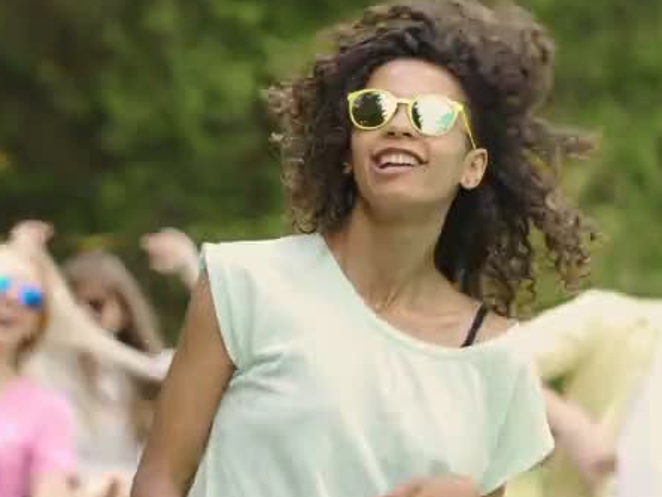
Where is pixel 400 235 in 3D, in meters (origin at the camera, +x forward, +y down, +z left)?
(6.01, -0.02, -0.12)

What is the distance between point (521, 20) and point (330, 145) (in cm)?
65

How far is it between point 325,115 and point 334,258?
0.30m

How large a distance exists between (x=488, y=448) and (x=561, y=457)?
4002 millimetres

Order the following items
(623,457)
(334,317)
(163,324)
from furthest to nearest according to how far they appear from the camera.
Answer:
(163,324) > (623,457) > (334,317)

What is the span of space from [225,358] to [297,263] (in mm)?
225

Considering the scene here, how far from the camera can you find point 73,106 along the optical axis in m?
23.0

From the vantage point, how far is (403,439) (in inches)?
228

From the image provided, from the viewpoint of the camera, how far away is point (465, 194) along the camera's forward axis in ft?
20.7

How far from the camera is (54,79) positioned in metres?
22.9

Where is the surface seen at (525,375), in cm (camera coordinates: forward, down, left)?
(609, 22, -34)

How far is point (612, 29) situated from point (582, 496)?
550 inches

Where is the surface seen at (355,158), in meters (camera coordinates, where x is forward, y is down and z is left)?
(5.99, -0.15, -0.04)

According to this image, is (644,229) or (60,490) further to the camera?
(644,229)

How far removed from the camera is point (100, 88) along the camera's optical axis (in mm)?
22320

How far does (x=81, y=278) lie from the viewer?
14396 millimetres

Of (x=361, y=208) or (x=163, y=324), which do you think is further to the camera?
(x=163, y=324)

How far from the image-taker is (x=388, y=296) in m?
6.04

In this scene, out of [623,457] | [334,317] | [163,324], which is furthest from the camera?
[163,324]

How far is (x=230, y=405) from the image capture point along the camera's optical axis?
19.2 feet

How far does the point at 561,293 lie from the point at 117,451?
6.83 meters

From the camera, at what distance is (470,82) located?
6.10m
